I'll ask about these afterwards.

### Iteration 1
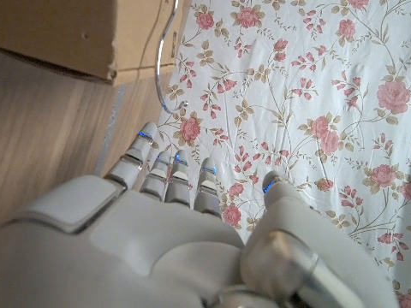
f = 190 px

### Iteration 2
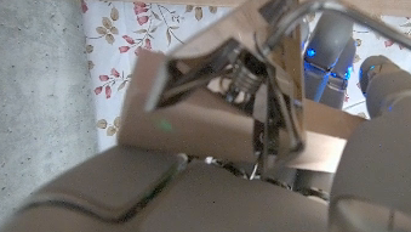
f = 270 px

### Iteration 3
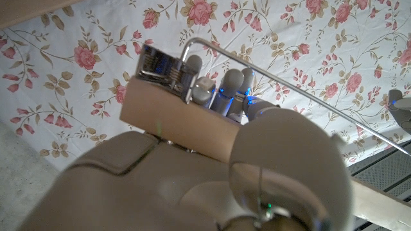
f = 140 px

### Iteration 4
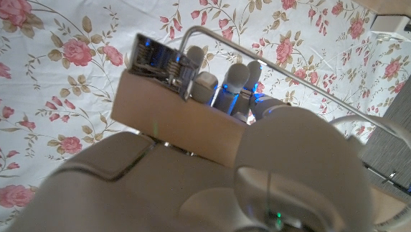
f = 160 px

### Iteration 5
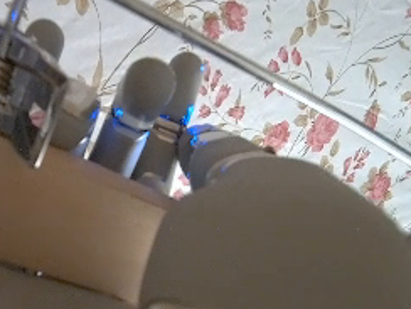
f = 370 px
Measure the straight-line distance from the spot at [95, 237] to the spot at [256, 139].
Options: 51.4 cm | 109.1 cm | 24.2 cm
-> 51.4 cm
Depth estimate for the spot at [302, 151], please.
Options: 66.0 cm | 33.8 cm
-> 66.0 cm
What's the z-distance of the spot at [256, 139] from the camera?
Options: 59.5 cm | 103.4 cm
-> 59.5 cm
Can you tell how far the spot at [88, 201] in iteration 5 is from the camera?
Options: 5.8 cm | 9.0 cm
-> 9.0 cm
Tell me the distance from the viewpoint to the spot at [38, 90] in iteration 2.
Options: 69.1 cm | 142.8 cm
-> 69.1 cm
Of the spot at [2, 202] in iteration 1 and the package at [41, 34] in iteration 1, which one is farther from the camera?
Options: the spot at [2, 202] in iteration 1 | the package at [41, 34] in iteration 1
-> the spot at [2, 202] in iteration 1
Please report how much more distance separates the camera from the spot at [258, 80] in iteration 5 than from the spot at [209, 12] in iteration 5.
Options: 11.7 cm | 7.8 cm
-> 7.8 cm
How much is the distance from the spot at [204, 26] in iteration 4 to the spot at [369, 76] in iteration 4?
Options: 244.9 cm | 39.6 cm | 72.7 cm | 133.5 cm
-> 72.7 cm
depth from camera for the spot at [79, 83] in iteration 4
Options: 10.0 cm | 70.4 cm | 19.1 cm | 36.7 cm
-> 36.7 cm
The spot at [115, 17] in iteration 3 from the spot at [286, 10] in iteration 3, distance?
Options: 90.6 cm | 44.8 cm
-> 44.8 cm
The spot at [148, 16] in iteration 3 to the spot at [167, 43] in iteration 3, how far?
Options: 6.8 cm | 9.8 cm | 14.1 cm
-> 6.8 cm
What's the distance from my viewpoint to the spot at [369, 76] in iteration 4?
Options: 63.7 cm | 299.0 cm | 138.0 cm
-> 63.7 cm
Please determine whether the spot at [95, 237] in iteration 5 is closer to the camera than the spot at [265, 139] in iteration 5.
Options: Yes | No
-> Yes
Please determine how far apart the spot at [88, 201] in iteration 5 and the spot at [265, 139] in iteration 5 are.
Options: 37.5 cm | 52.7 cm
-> 52.7 cm
